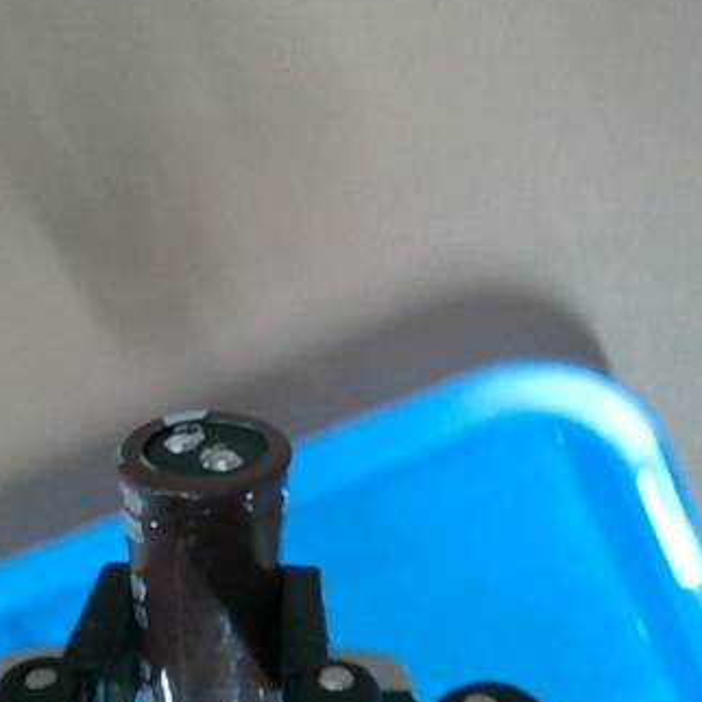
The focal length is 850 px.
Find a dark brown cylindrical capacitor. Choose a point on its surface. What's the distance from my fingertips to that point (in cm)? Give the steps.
Where the fingertips would meet: at (209, 645), depth ≈ 16.4 cm
Dark brown cylindrical capacitor: at (203, 469), depth ≈ 13.5 cm
Ahead = object depth - fingertip depth = 13.5 - 16.4 = -2.9 cm
Right of the fingertips ≈ 0.1 cm
Down from the fingertips ≈ -3.9 cm
Total distance = √(ahead² + right² + down²) = √((-2.9)² + 0.1² + (-3.9)²) = 4.9 cm
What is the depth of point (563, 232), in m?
0.227
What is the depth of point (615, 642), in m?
0.263
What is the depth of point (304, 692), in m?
0.115
